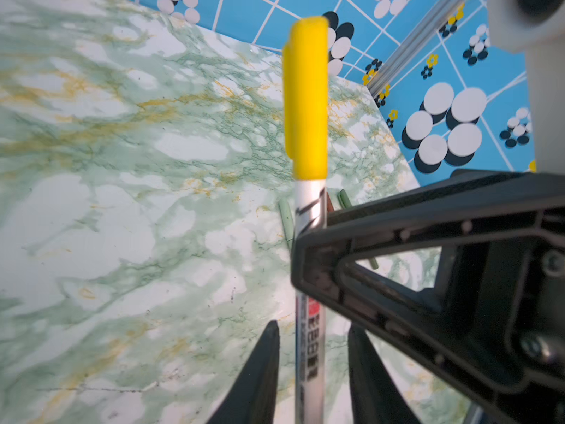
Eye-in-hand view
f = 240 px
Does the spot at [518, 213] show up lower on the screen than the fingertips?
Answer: no
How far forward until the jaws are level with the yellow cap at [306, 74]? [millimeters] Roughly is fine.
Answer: 10 mm
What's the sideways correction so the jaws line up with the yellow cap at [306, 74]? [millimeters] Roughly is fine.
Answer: 1 mm left
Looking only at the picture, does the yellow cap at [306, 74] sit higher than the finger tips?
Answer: yes
